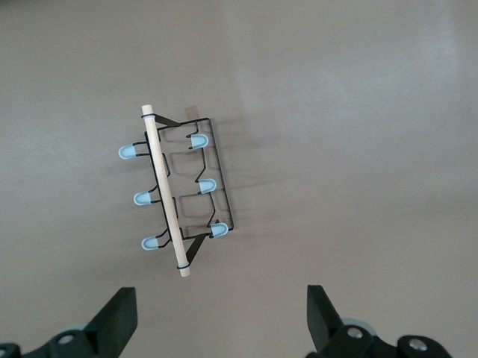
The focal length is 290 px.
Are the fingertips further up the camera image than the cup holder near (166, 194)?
No.
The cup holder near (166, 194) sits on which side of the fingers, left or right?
Left.
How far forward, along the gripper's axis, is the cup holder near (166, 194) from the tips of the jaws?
24.9 cm.
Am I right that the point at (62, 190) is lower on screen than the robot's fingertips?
No.
